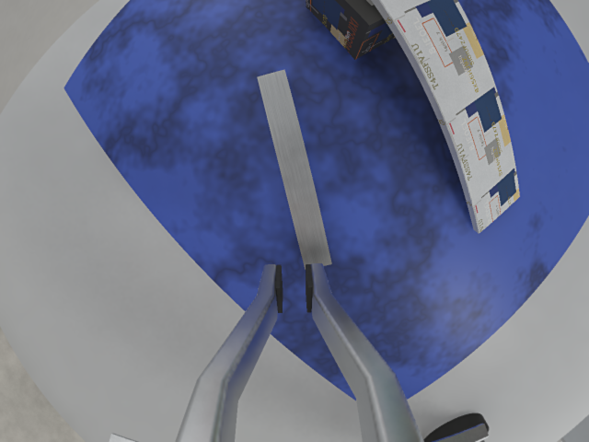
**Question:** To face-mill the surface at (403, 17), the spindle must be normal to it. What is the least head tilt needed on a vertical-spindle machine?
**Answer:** 18°

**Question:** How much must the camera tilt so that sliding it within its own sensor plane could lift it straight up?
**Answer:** 78°

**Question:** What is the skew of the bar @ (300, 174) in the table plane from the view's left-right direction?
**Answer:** 76°

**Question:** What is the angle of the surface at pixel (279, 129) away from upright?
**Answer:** 90°

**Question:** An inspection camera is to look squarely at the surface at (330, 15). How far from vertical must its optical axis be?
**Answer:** 90°

